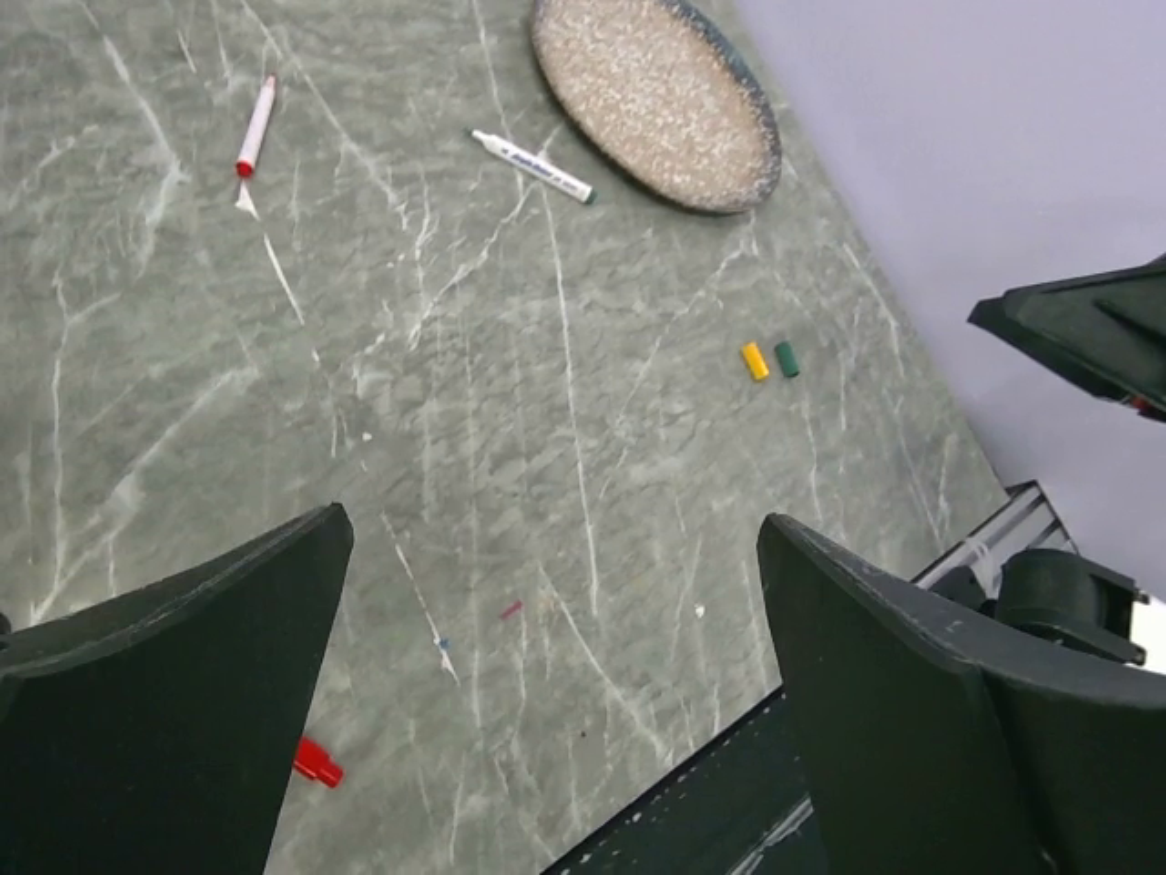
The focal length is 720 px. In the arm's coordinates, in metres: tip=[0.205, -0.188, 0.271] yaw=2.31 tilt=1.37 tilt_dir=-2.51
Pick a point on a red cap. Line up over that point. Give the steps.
Red cap: at (314, 764)
Where the gripper would land: (311, 677)
Offset right in the picture ≈ 0.007 m
Offset up in the picture ≈ -0.040 m
Picture right, in the arm's axes = (cos(yaw), sin(yaw)) = (cos(2.31), sin(2.31)) = (-0.674, 0.739)
Picture up, in the arm's axes = (-sin(yaw), cos(yaw)) = (-0.739, -0.674)
Move = offset right · picture right + offset up · picture up = 0.007 · (-0.674, 0.739) + (-0.040) · (-0.739, -0.674) = (0.025, 0.032) m
Target = tip + move = (0.205, -0.188) + (0.025, 0.032) = (0.230, -0.156) m
Length of the move = √(0.025² + 0.032²) = 0.041 m
Lined up before moving (within 0.02 m)? 0.041 ≥ 0.02, so no
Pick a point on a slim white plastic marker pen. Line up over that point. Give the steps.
Slim white plastic marker pen: at (265, 101)
Where the gripper would land: (311, 677)
Offset right in the picture ≈ -0.094 m
Offset up in the picture ≈ 0.340 m
Picture right, in the arm's axes = (cos(yaw), sin(yaw)) = (cos(2.31), sin(2.31)) = (-0.674, 0.739)
Picture up, in the arm's axes = (-sin(yaw), cos(yaw)) = (-0.739, -0.674)
Move = offset right · picture right + offset up · picture up = -0.094 · (-0.674, 0.739) + 0.340 · (-0.739, -0.674) = (-0.188, -0.299) m
Target = tip + move = (0.205, -0.188) + (-0.188, -0.299) = (0.017, -0.487) m
Length of the move = √((-0.188)² + (-0.299)²) = 0.353 m
Lined up before moving (within 0.02 m)? 0.353 ≥ 0.02, so no
